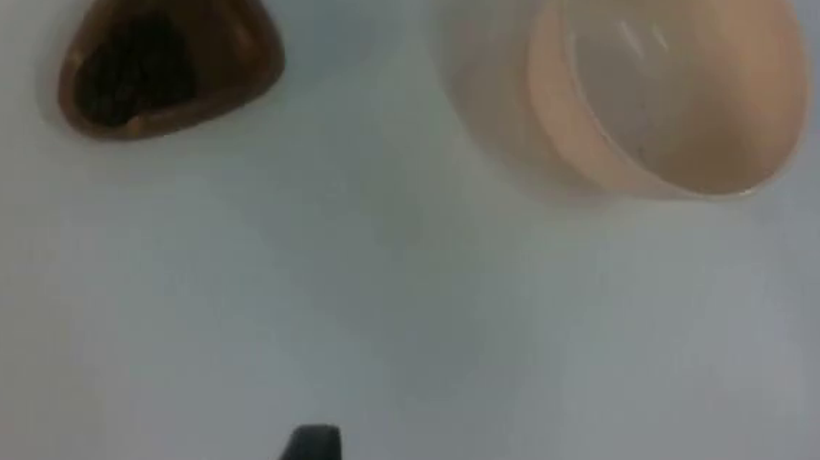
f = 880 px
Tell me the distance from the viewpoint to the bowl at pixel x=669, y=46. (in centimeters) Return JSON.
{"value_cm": 48.1}
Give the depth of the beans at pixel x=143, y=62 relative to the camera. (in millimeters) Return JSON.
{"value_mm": 360}
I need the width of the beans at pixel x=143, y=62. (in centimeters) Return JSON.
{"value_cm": 4.9}
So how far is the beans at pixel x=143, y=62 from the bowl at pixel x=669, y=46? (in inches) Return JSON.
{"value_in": 11.2}
